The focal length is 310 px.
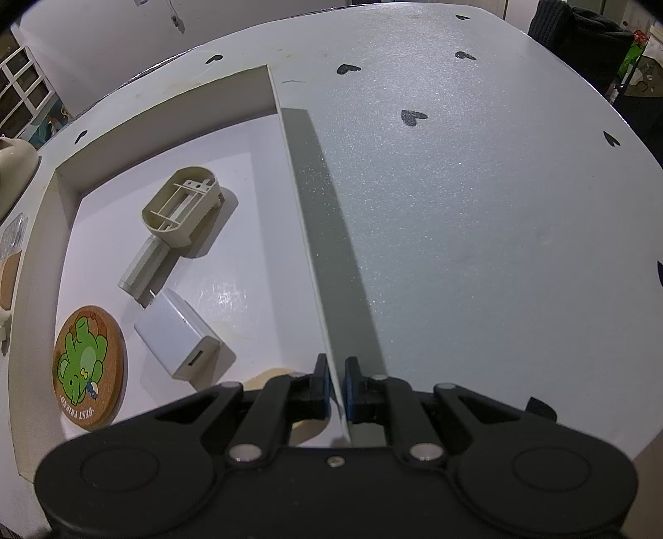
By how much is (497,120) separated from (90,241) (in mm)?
404

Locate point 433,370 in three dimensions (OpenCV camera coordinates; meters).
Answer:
(0.053, 0.046, 0.162)

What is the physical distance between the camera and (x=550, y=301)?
167mm

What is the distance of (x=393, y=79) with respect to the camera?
26.3 cm

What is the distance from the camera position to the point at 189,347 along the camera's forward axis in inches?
6.03

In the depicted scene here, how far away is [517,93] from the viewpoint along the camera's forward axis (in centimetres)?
24.9

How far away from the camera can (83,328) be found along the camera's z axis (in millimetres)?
180

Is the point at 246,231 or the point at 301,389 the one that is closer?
the point at 301,389

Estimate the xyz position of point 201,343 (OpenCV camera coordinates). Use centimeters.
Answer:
(-7.5, 3.0, 15.6)

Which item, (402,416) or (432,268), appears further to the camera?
(432,268)

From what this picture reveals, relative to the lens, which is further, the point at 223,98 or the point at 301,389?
the point at 223,98

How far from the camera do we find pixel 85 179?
9.58 inches

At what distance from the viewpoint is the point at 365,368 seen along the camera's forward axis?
16.5 centimetres

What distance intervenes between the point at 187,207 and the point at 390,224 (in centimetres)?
14.1

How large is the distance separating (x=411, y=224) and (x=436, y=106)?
0.466 feet

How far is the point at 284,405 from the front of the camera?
7.6 centimetres

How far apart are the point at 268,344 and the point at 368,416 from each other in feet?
0.323

